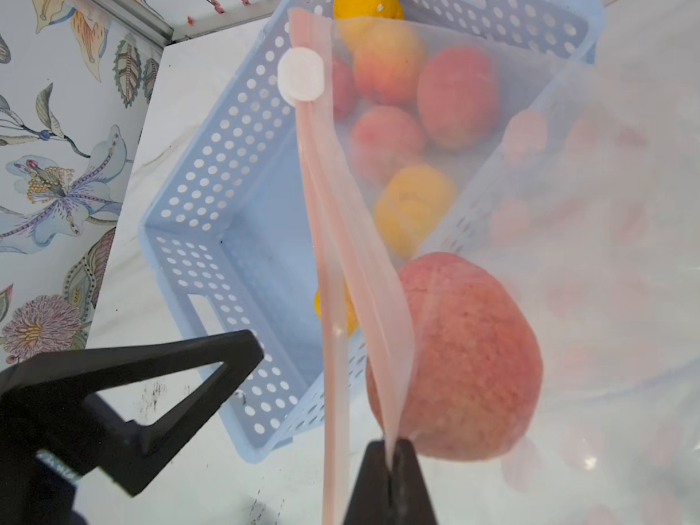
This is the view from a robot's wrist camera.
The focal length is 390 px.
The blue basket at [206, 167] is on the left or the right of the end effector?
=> left
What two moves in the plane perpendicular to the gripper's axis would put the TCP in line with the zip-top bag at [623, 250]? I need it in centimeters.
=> right: 15.2 and down: 2.5
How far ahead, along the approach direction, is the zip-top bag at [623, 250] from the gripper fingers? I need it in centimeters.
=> 16.1
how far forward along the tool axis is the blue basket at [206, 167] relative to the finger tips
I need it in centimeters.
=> 29.9
